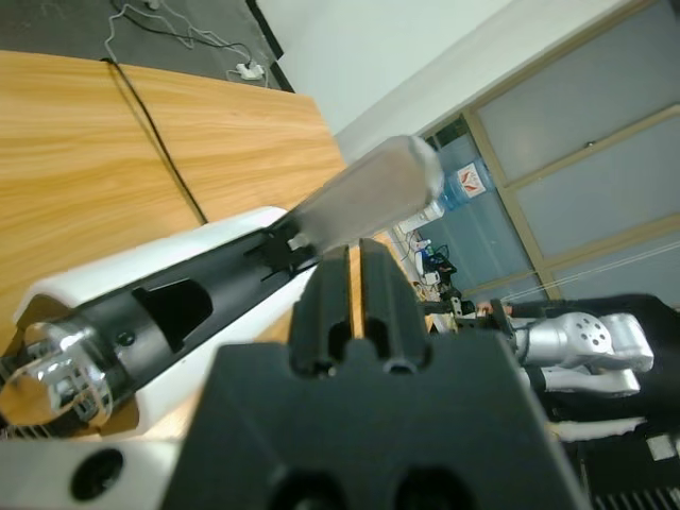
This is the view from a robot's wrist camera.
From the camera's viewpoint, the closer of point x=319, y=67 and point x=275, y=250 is point x=275, y=250.
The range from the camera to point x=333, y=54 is 214 cm.
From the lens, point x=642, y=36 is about 180 cm away.
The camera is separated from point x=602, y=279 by 233 cm.
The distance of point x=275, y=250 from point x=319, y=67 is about 243 cm.
